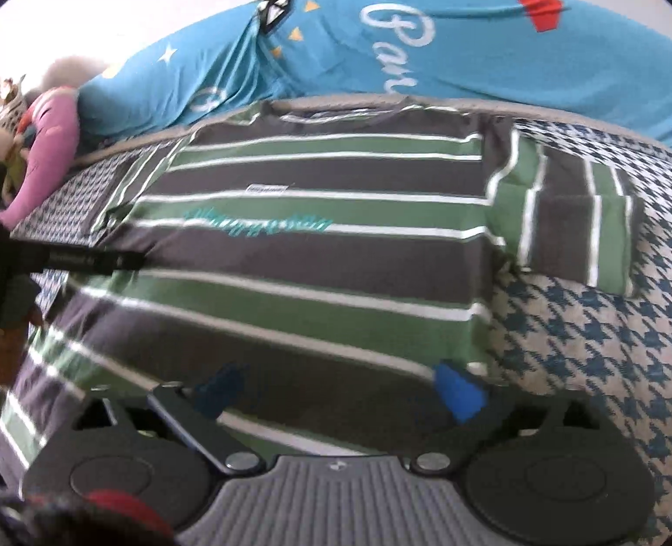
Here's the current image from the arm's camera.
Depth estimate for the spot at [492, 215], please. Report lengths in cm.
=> 18.9cm
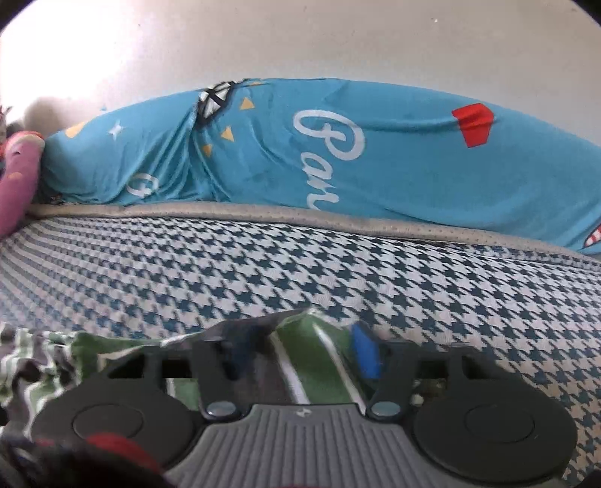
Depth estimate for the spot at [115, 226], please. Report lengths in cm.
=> 33.9cm
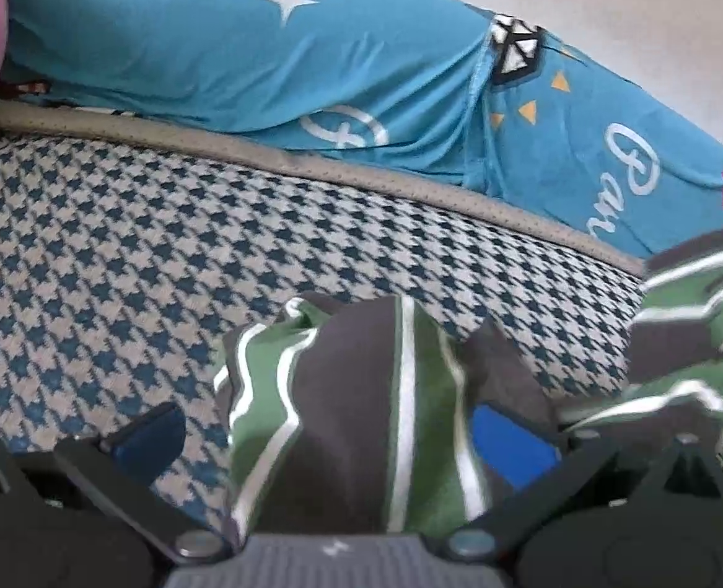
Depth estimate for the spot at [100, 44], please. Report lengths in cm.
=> 33.4cm
